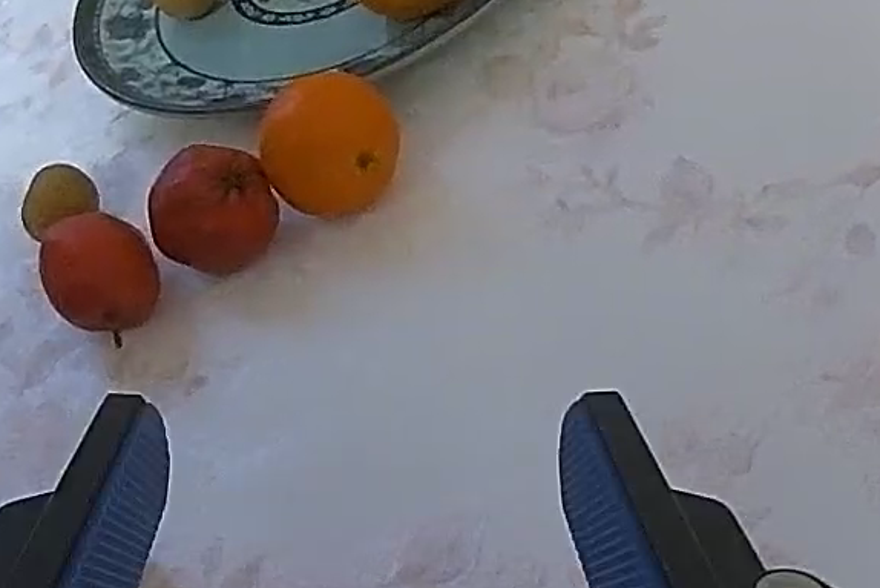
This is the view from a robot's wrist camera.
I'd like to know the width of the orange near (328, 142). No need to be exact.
Maybe 3cm.
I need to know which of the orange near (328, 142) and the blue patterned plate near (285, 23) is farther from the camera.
The blue patterned plate is deeper.
